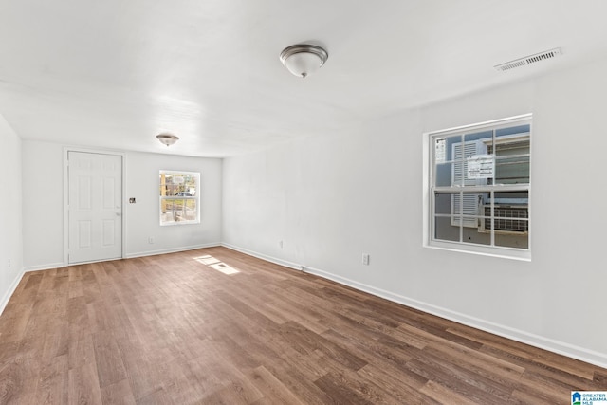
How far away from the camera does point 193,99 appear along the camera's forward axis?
2805 mm

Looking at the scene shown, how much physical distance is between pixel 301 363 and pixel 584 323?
90.5 inches

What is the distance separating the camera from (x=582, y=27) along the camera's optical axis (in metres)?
1.67

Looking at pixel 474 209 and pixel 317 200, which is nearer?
pixel 474 209

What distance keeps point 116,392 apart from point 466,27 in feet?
10.7

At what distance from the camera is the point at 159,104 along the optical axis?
295 cm

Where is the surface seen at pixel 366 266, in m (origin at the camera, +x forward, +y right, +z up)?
(3.78, 0.87, -0.89)

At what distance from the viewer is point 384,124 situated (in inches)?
140

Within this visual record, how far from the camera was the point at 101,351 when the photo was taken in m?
2.34

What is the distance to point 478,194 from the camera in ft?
9.60

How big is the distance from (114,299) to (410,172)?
4.08 metres

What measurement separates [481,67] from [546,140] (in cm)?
91

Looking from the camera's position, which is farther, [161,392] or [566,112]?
[566,112]

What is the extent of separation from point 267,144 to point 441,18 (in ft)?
13.1

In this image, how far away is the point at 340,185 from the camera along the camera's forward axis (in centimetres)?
412

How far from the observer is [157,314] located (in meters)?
3.09

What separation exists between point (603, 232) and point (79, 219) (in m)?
7.40

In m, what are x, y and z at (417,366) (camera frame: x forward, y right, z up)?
(2.13, 0.89, -1.28)

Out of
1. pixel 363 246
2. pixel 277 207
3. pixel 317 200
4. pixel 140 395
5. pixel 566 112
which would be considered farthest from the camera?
pixel 277 207

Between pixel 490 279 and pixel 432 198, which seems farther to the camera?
pixel 432 198

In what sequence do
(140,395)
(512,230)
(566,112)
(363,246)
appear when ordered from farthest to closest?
1. (363,246)
2. (512,230)
3. (566,112)
4. (140,395)

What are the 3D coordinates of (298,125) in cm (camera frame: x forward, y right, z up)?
(392, -7, 110)

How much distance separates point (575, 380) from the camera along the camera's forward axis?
1960 mm
